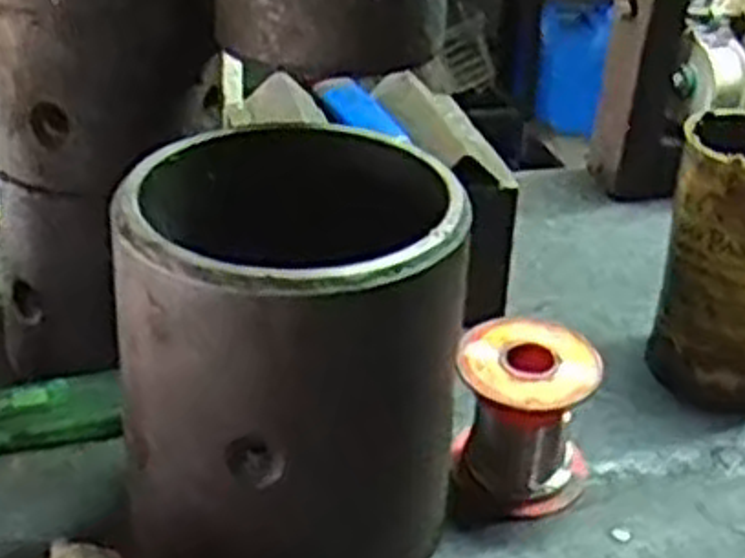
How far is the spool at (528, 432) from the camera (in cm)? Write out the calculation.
Edges: (525, 317), (525, 520)
Real span ≈ 7.7 cm
Span in the image = 520 - 317 = 203 px
Focal length ≈ 1140 px
Depth = focal length · real span / span in the image = 1140 · 7.7 / 203 = 43.2 cm
